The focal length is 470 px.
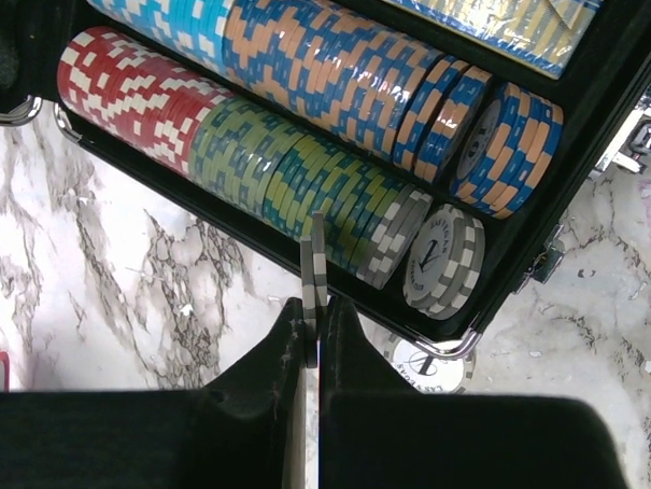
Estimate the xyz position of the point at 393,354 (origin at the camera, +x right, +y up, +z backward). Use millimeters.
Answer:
(32, -51, -215)

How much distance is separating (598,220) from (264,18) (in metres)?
0.138

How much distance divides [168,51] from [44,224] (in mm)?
154

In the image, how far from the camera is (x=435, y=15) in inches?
5.80

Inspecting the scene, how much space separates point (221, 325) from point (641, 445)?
20.4cm

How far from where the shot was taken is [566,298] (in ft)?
0.593

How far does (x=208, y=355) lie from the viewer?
26.4 cm

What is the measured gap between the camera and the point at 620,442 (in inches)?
7.38

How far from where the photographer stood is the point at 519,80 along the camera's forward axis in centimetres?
14.4

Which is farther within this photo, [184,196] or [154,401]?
[184,196]

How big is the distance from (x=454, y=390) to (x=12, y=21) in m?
0.242

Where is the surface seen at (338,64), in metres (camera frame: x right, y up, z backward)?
(0.004, 0.056, -0.145)

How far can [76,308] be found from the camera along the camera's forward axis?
0.297m

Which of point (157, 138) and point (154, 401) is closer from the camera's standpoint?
point (154, 401)

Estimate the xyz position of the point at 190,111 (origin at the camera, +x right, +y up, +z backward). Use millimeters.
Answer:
(-49, 48, -173)

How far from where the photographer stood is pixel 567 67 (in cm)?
13.8

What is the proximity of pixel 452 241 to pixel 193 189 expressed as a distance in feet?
0.355

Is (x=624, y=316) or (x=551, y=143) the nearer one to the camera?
(x=551, y=143)

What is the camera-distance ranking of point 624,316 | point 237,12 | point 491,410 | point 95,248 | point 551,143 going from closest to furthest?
point 491,410, point 551,143, point 237,12, point 624,316, point 95,248

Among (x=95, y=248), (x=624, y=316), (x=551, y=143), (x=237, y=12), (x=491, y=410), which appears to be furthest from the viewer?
(x=95, y=248)

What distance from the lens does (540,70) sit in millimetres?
140

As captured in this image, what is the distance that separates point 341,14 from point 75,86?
0.110 m

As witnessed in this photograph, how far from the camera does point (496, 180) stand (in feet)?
0.450
